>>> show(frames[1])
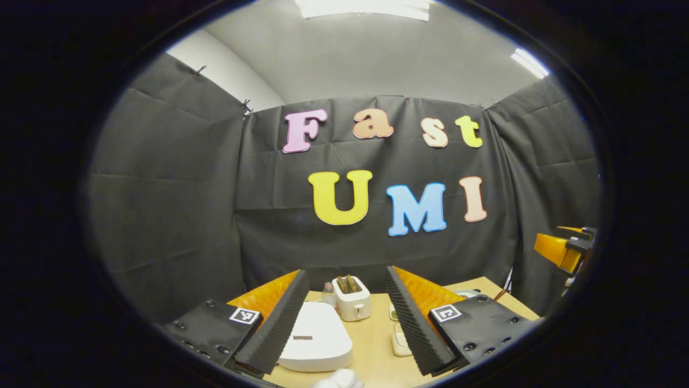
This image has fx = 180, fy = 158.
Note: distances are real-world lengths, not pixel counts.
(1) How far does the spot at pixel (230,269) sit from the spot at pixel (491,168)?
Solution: about 192 cm
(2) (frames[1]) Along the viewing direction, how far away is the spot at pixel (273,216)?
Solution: about 100 cm
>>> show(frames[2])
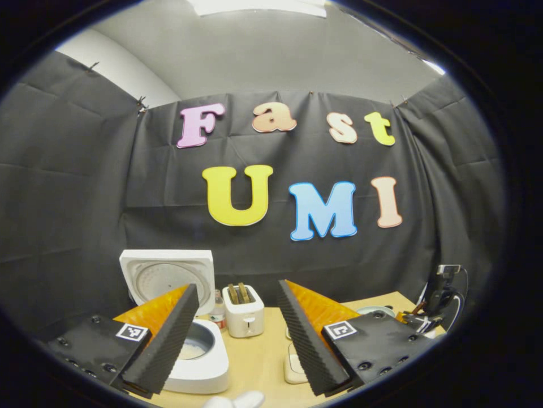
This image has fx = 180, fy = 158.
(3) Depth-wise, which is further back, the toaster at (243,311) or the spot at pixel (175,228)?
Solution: the spot at pixel (175,228)
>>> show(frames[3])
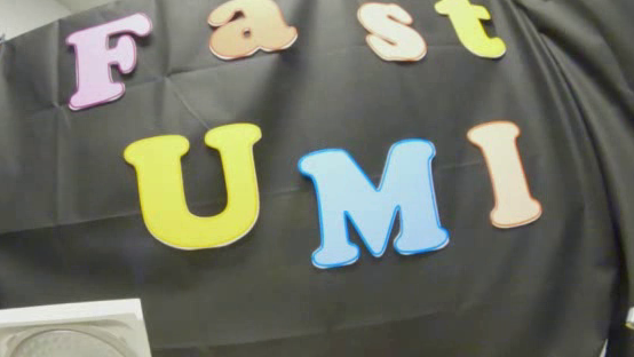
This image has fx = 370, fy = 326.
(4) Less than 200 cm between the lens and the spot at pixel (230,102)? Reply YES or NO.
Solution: YES
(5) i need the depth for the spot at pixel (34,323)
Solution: about 34 cm
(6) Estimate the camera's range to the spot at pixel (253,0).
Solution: about 105 cm
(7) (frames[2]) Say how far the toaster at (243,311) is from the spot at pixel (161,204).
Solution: about 78 cm
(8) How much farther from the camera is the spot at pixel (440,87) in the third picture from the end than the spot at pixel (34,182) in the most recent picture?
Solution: 99 cm
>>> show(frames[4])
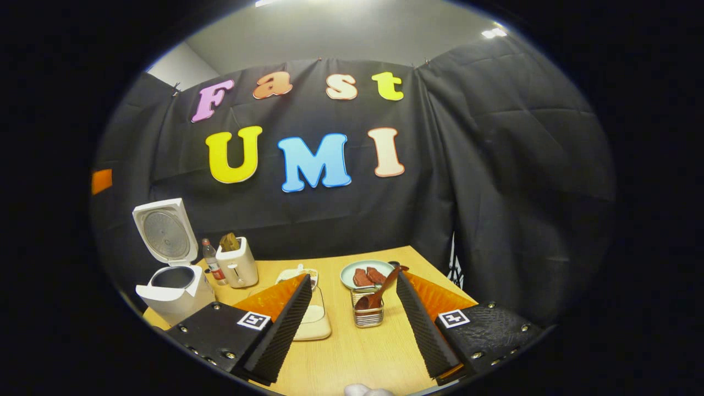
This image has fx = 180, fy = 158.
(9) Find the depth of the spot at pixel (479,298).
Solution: about 63 cm
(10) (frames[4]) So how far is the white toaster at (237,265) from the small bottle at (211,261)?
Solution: about 12 cm
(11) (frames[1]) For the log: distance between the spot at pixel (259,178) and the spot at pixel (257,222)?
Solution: about 33 cm
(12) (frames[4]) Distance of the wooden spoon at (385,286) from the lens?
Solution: about 35 cm
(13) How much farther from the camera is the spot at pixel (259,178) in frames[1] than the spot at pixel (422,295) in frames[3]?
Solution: 14 cm
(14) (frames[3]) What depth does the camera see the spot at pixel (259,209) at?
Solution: about 92 cm
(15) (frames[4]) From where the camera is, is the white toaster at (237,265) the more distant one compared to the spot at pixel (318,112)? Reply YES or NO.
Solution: NO
